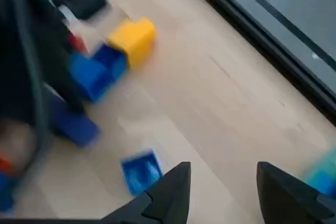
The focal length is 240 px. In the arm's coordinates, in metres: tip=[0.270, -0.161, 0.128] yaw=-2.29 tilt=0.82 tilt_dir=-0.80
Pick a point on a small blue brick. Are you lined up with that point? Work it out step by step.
Small blue brick: pixel (141, 171)
Going straight down, the gripper lands at: (199, 211)
Gap right in the picture ≈ -0.055 m
Gap up in the picture ≈ 0.031 m
Picture right, in the arm's axes = (cos(yaw), sin(yaw)) = (cos(-2.29), sin(-2.29)) = (-0.659, -0.752)
Picture up, in the arm's axes = (-sin(yaw), cos(yaw)) = (0.752, -0.659)
Move = gap right × picture right + gap up × picture up = -0.055 × (-0.659, -0.752) + 0.031 × (0.752, -0.659) = (0.060, 0.021) m
New position = tip + move = (0.270, -0.161) + (0.060, 0.021) = (0.330, -0.140) m
Distance to move = √(0.060² + 0.021²) = 0.064 m
Lined up (within 0.02 m)? 0.064 ≥ 0.02, so no
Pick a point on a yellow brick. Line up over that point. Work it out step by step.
Yellow brick: pixel (134, 38)
Going straight down, the gripper lands at: (199, 211)
Gap right in the picture ≈ -0.078 m
Gap up in the picture ≈ 0.177 m
Picture right, in the arm's axes = (cos(yaw), sin(yaw)) = (cos(-2.29), sin(-2.29)) = (-0.659, -0.752)
Picture up, in the arm's axes = (-sin(yaw), cos(yaw)) = (0.752, -0.659)
Move = gap right × picture right + gap up × picture up = -0.078 × (-0.659, -0.752) + 0.177 × (0.752, -0.659) = (0.185, -0.058) m
New position = tip + move = (0.270, -0.161) + (0.185, -0.058) = (0.455, -0.219) m
Distance to move = √(0.185² + (-0.058)²) = 0.194 m
Already lined up (within 0.02 m)? 0.194 ≥ 0.02, so no
